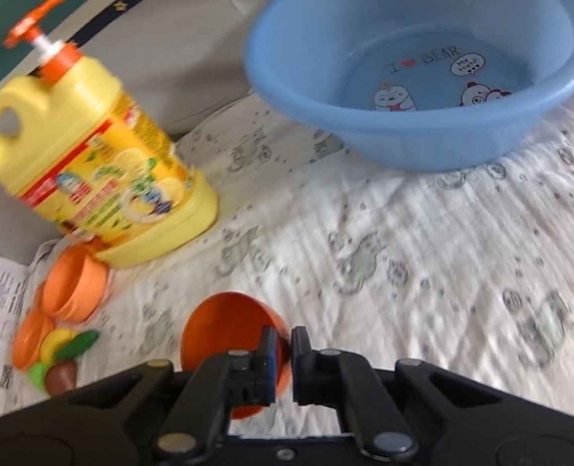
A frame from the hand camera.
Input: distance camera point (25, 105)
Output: Point (25, 105) sits about 8.7 inches away.
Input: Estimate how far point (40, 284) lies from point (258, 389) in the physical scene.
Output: It's about 20.0 inches.
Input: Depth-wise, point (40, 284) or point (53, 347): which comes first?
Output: Pretty sure it's point (53, 347).
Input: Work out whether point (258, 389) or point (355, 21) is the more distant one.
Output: It would be point (355, 21).
